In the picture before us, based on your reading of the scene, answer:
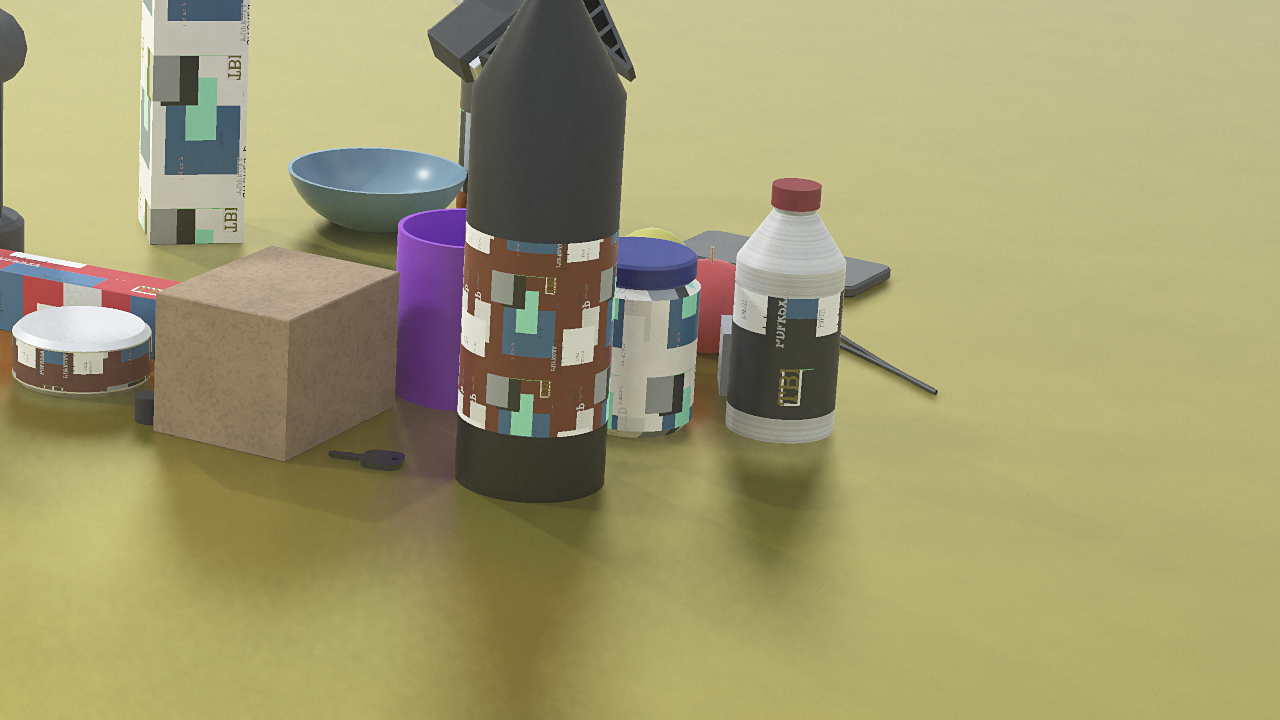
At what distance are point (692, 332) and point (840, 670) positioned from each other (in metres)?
0.38

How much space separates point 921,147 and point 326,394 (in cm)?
90.1

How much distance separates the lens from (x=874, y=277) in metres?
2.54

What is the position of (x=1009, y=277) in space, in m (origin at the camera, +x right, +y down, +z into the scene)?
(0.263, -0.059, 2.586)

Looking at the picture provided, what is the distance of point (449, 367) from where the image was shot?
2.22 meters

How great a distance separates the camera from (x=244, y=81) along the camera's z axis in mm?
2517

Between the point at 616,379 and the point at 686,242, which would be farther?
the point at 686,242

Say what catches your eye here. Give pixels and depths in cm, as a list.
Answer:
- can (81, 351): 220.1 cm
- jar (653, 338): 218.0 cm

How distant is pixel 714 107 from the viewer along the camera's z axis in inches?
118.86

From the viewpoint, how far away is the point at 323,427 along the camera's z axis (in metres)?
2.16

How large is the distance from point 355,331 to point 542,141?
218mm

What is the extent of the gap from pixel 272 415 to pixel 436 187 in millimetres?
559

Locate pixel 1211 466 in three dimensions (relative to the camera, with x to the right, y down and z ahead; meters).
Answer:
(0.349, 0.065, 2.216)

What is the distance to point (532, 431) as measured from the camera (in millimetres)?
2071

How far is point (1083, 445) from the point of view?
2.24 m

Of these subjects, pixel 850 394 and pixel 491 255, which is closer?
pixel 491 255

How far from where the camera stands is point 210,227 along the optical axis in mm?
2544

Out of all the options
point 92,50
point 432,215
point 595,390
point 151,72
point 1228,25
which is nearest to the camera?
point 595,390
